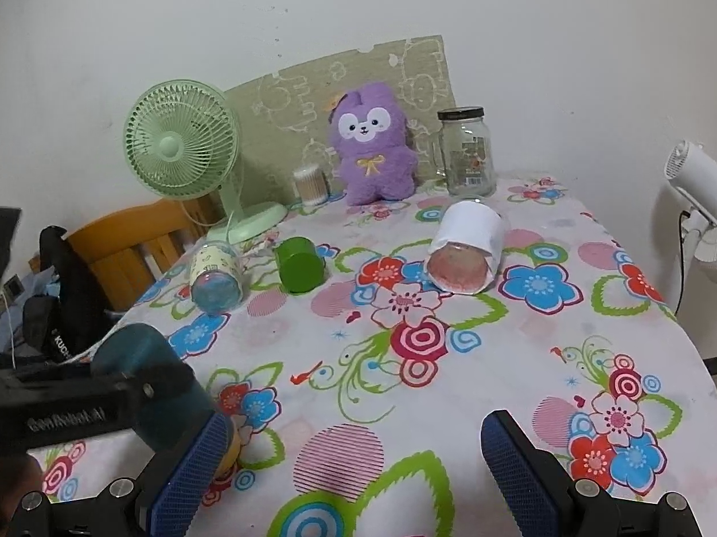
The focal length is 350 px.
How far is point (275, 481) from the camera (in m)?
0.21
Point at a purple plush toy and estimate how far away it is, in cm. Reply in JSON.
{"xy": [367, 118], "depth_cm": 52.8}
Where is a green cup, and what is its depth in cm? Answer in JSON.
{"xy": [300, 266], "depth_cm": 37.6}
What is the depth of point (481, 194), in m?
0.50
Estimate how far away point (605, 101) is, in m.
0.45
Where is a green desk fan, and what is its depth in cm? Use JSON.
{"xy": [182, 126], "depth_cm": 44.8}
